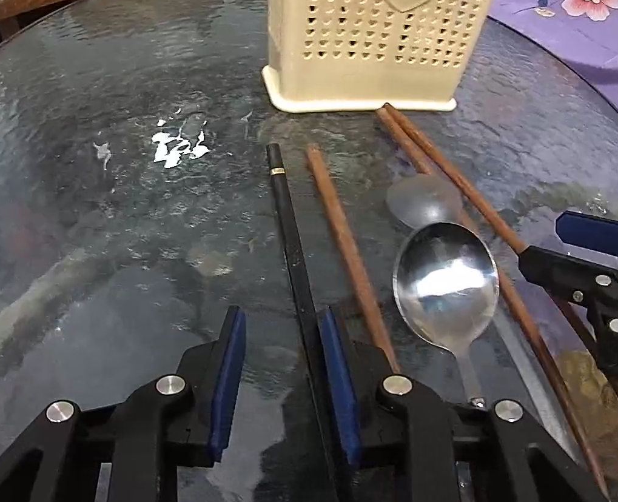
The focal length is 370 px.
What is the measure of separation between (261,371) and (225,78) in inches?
7.95

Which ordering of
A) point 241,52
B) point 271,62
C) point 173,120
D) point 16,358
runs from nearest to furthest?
1. point 16,358
2. point 173,120
3. point 271,62
4. point 241,52

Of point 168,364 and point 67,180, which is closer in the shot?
point 168,364

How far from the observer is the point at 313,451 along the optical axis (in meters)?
0.112

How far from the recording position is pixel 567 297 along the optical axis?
12.8 cm

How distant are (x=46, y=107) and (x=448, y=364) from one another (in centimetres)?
29.2

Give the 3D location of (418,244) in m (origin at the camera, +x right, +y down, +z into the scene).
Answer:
(0.042, -0.002, 0.140)

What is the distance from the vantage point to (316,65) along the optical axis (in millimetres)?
194

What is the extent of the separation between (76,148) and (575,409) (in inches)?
11.39

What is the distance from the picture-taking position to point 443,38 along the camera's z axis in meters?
0.192

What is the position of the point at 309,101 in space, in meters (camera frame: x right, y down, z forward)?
(0.001, -0.091, 0.214)

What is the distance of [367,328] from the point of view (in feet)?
0.452

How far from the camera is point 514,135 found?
0.242 m

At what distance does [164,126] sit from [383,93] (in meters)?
0.139

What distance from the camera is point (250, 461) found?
108mm

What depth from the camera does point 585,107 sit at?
31.6 centimetres

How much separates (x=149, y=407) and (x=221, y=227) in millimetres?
102

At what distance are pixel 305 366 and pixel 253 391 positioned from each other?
0.021 metres

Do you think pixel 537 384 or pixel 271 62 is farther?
pixel 271 62

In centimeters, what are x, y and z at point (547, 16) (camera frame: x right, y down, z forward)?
(52.4, -48.1, 55.1)

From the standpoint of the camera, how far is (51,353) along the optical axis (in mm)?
115

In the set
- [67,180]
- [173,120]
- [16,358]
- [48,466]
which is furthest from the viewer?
[173,120]

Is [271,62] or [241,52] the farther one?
[241,52]
